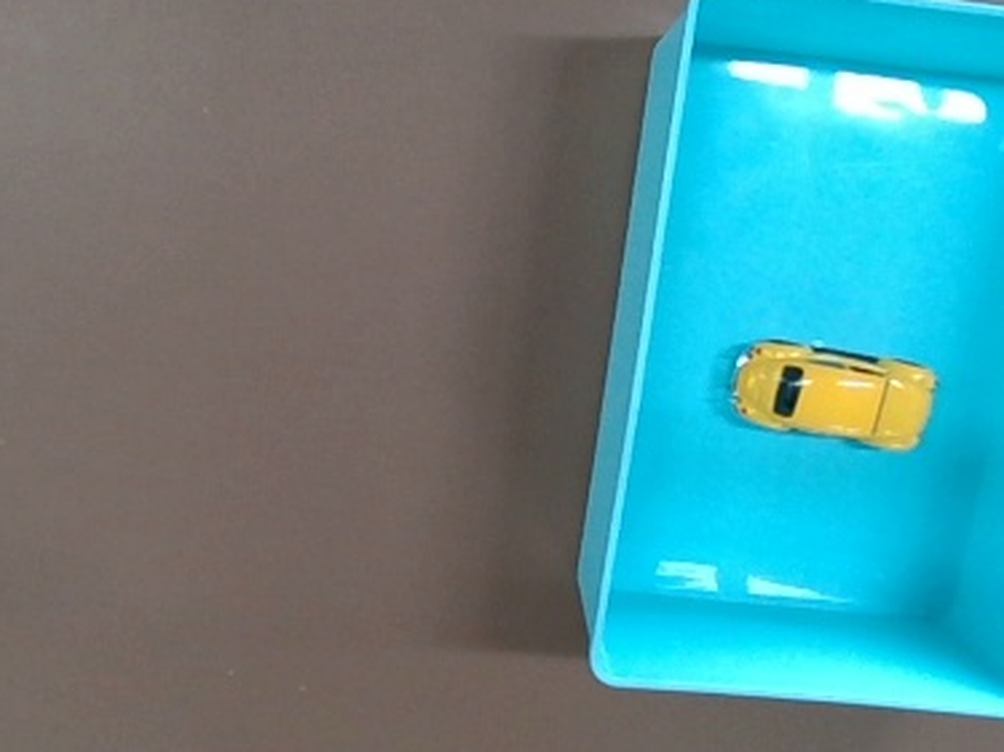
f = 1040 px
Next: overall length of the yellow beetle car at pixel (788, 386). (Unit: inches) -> 4 inches
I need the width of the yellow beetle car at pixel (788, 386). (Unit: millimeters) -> 45 millimeters
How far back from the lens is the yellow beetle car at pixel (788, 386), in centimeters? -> 53 centimeters
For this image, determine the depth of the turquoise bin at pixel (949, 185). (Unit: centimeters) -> 54 centimeters
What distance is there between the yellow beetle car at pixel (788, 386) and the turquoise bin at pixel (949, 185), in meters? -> 0.14 meters
